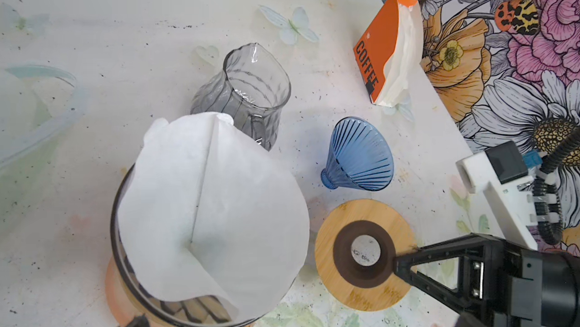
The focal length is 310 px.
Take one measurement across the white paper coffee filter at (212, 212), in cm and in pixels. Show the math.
Real size ~ 10.3 cm
Opposite edges: (128, 188), (308, 240)
Apparent size = sqrt((308 - 128)**2 + (240 - 188)**2) = 187 px
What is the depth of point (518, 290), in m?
0.227
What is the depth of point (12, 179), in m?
0.266
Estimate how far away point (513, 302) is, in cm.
22.7
